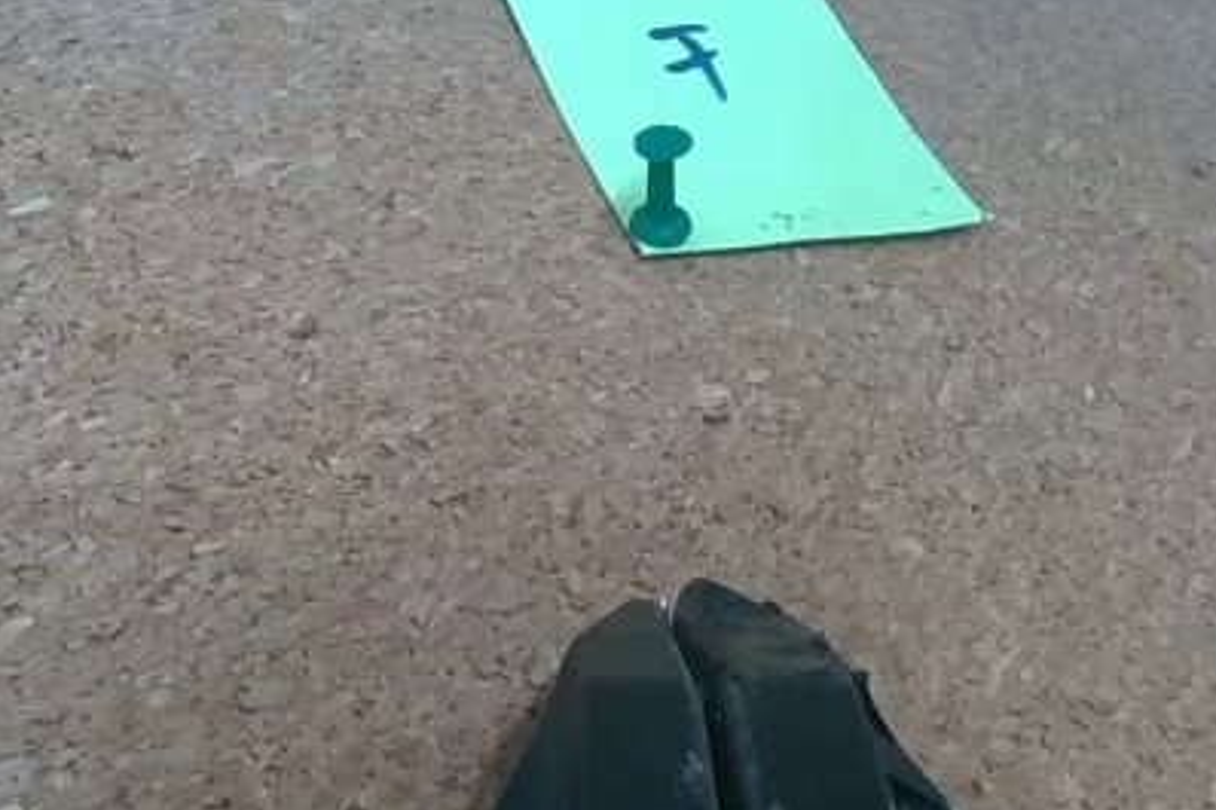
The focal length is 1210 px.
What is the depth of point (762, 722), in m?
0.075
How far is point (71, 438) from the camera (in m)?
0.111
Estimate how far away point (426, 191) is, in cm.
14.3
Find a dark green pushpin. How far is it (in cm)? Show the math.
Pixel: (661, 191)
Edge pixels: (659, 126), (659, 249)
Apparent size = 249 - 126 = 123 px
Physical size: about 1.4 cm
Distance = focal length * physical size / apparent size = 1210 * 1.4 / 123 = 13.8 cm
